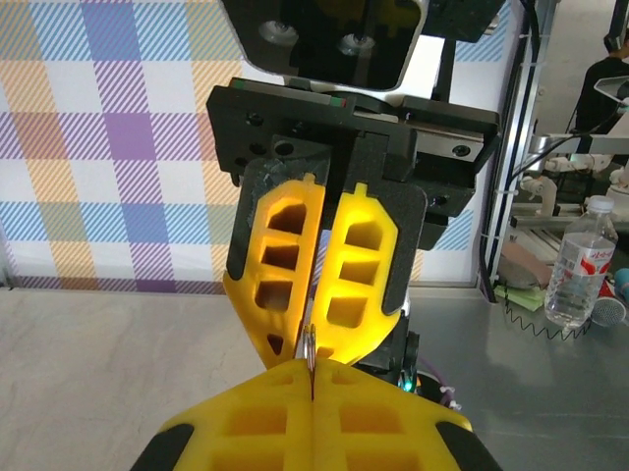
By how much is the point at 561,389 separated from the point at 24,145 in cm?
101.4

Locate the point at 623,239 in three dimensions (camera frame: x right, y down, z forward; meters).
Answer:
(0.935, 0.009, 1.135)

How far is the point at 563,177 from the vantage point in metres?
1.10

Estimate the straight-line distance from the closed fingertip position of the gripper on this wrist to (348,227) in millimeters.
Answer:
49

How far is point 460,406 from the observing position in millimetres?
510

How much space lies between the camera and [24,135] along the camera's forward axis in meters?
0.74

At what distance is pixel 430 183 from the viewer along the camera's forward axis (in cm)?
14.8

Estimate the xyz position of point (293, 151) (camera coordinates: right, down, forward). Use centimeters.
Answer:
(-0.5, -2.8, 12.8)

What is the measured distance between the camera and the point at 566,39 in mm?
3148

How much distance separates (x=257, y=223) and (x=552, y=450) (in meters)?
0.52

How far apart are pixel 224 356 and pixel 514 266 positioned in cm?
59.4

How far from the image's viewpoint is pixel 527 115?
64.9 centimetres

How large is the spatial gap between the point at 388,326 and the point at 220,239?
0.72m

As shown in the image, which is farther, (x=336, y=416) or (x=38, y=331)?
(x=38, y=331)

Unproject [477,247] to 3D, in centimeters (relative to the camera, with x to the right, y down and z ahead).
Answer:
(33.8, 2.2, 77.2)

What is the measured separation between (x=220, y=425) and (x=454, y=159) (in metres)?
0.12

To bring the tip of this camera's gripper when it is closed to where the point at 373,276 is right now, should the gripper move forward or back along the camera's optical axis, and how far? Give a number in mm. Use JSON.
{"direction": "forward", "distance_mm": 23}

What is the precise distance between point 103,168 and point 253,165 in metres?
0.75

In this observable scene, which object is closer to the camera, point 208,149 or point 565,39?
point 208,149

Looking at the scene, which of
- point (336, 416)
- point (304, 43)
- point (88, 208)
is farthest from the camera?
point (88, 208)

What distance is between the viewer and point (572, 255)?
0.63 m

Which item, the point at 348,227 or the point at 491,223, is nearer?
the point at 348,227

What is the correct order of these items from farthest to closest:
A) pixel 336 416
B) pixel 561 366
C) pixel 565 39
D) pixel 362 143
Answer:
pixel 565 39 → pixel 561 366 → pixel 362 143 → pixel 336 416

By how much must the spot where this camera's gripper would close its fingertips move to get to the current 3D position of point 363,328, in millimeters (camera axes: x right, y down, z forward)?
(15, -8, 21)

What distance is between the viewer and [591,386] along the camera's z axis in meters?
0.55

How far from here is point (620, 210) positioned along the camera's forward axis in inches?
43.65

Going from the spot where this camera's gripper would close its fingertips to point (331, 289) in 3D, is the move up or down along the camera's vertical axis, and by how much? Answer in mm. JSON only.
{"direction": "up", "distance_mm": 20}
